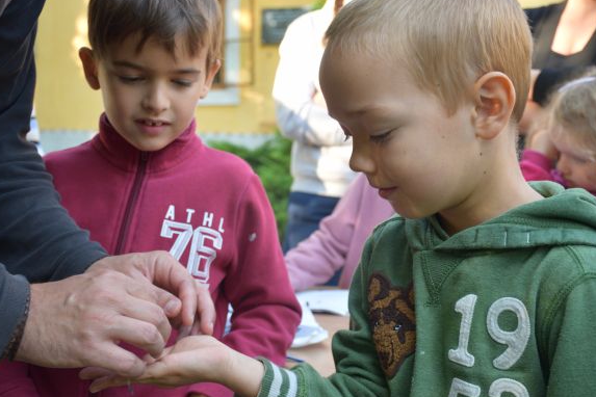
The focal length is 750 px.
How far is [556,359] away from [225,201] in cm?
98

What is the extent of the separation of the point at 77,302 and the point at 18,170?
1.98ft

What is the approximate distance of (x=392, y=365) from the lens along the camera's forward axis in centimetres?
137

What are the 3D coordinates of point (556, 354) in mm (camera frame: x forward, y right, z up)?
(1150, 396, -240)

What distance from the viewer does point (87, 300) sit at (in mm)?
1322

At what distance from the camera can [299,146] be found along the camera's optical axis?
12.4 feet

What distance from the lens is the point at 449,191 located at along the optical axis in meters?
1.29

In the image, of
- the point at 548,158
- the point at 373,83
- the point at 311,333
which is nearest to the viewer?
the point at 373,83

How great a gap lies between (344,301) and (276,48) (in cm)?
679

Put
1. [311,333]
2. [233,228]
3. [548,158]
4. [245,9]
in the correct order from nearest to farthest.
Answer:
[233,228] → [311,333] → [548,158] → [245,9]

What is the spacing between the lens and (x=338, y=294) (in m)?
2.90

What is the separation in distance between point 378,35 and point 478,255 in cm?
41

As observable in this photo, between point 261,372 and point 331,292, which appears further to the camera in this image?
point 331,292

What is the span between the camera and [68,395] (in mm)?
1743

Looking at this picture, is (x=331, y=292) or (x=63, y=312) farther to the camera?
(x=331, y=292)

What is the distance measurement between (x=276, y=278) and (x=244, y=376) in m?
0.54

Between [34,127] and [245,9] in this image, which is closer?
[34,127]

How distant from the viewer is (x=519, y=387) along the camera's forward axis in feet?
3.92

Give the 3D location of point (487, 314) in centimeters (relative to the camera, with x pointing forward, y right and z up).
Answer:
(125, 31, -19)

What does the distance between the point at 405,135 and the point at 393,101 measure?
61mm

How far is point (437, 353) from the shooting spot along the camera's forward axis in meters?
1.30

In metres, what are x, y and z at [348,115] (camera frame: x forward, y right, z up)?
(1.29, 0.09, 0.14)

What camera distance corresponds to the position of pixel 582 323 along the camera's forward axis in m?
1.14
